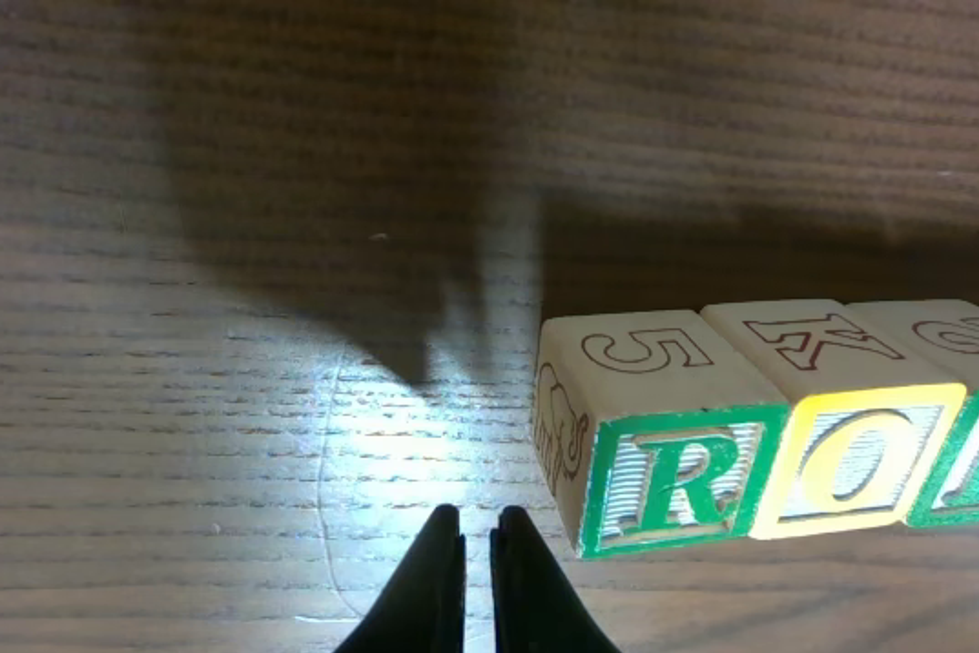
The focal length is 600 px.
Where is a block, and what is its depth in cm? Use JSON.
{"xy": [874, 398], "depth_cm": 8.5}
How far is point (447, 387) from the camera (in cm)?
11.0
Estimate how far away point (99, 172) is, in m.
0.08
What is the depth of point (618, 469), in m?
0.08
